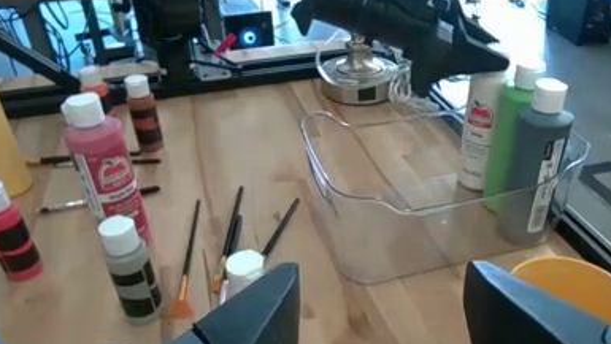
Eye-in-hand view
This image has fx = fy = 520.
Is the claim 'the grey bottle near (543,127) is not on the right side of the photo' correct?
no
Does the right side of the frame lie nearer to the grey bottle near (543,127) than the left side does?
yes
